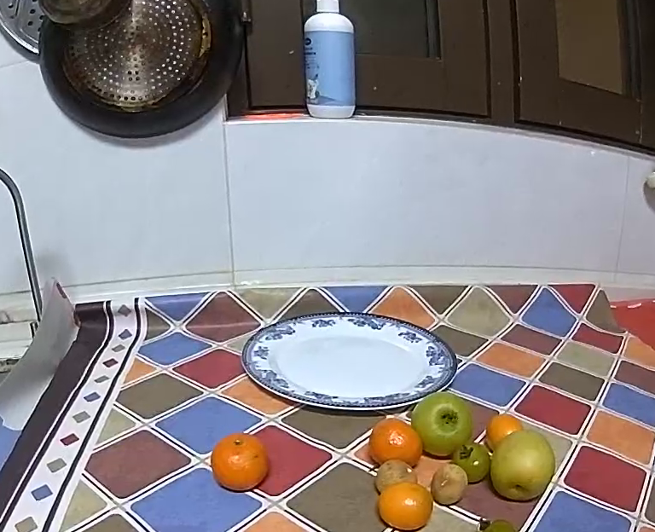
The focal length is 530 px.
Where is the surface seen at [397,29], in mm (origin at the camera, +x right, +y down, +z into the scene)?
(109, -336, 685)

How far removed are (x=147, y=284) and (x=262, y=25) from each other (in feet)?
1.229

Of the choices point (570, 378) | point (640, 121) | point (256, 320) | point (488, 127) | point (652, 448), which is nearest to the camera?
point (652, 448)

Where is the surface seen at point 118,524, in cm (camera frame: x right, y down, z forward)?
(-13.7, 17.0, 29.8)

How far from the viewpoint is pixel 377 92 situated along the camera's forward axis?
69.3 cm

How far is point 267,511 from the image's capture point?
1.060 feet

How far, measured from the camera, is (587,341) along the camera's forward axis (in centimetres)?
63.8

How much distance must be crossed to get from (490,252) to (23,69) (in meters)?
0.644

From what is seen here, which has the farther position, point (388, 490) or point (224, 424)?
point (224, 424)

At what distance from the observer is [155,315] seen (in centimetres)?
61.2

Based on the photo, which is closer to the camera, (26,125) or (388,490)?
(388,490)

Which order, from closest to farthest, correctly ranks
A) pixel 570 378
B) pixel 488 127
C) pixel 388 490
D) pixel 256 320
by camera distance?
pixel 388 490 < pixel 570 378 < pixel 256 320 < pixel 488 127

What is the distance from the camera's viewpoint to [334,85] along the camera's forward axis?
0.620m

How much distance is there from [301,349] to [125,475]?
0.853 ft

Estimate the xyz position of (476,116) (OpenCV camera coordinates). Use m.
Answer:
(0.219, -0.224, 0.726)

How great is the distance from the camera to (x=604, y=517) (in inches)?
12.63

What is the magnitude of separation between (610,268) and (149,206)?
681mm

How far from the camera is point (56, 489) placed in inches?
12.79

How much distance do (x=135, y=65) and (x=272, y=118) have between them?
17.6cm

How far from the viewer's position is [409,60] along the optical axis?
0.689m

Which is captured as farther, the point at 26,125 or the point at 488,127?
the point at 488,127

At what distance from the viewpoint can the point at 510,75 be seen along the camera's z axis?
71.6 cm

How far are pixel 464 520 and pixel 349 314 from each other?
1.137 ft
